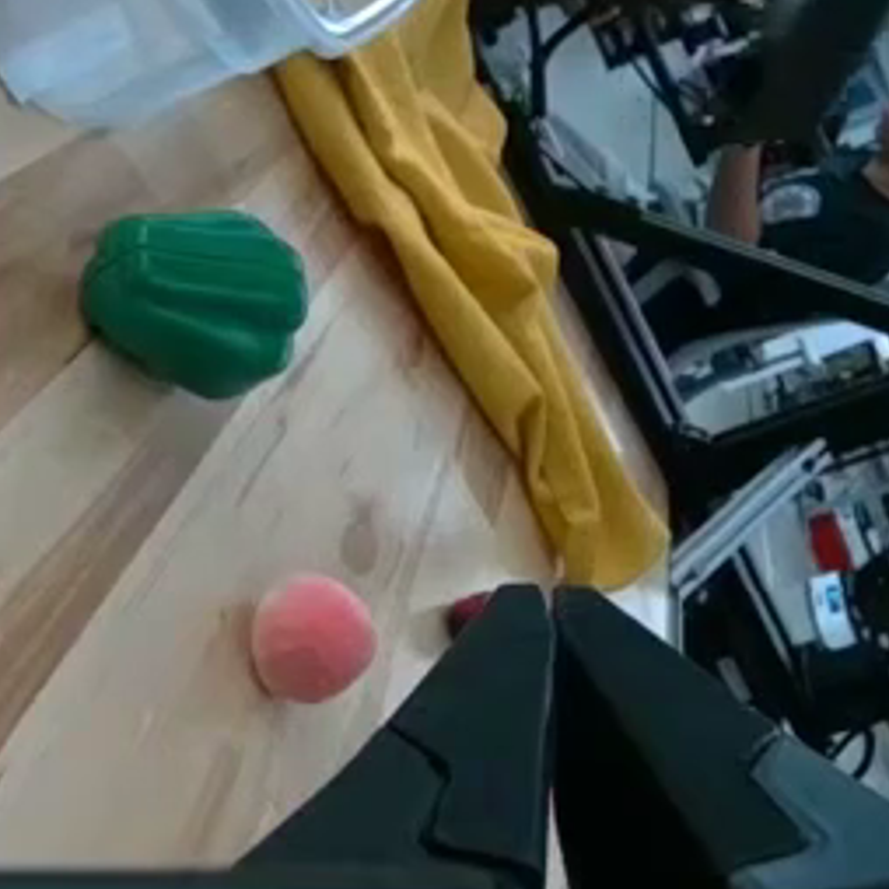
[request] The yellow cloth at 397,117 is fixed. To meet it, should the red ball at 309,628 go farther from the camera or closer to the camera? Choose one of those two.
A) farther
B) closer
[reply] A
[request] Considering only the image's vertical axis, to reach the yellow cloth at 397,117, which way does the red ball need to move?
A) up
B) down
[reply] A
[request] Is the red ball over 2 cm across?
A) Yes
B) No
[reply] A
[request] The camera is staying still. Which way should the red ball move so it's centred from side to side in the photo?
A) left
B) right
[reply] B
